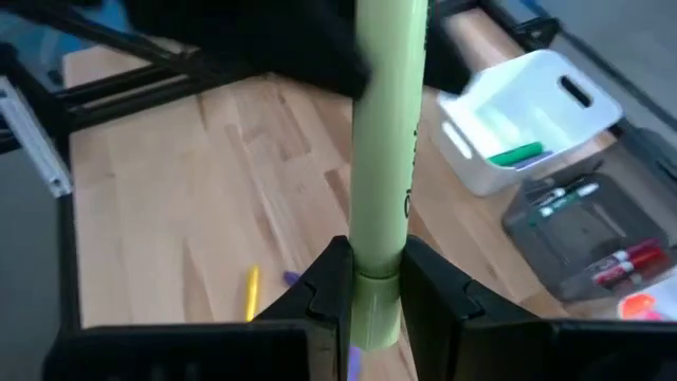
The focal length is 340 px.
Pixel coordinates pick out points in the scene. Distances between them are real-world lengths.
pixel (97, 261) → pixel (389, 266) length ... 45 centimetres.
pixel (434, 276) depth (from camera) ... 8 centimetres.
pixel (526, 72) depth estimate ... 48 centimetres.
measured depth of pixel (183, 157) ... 48 centimetres.
